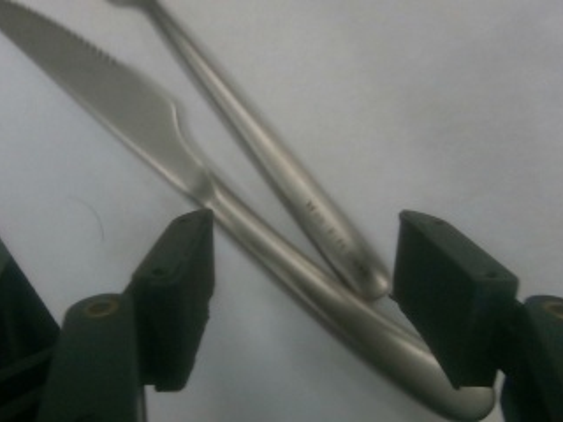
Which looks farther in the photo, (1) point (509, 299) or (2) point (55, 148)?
(2) point (55, 148)

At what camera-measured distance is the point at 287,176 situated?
131mm

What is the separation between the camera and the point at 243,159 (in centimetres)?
13.2

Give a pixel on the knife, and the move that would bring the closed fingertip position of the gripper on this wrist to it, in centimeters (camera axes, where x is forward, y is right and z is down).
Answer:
(116, 97), offset (2.2, -6.4, -4.7)

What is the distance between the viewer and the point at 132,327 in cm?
6.0

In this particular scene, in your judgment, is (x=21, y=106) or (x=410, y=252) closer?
(x=410, y=252)

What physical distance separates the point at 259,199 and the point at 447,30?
8.7cm

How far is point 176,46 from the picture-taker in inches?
5.33

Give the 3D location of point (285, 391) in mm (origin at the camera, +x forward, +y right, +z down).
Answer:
(127, 1, 60)

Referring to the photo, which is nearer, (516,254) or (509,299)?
(509,299)

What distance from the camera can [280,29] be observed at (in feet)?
0.44

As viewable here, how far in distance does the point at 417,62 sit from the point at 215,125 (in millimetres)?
73

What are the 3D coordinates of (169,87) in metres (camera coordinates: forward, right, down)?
(0.134, -0.040, -0.044)

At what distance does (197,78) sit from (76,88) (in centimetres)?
4.5

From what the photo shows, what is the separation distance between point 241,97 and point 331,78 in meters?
0.03

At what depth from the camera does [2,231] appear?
0.13 m

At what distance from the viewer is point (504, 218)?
0.418 ft

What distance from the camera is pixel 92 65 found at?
0.446 ft
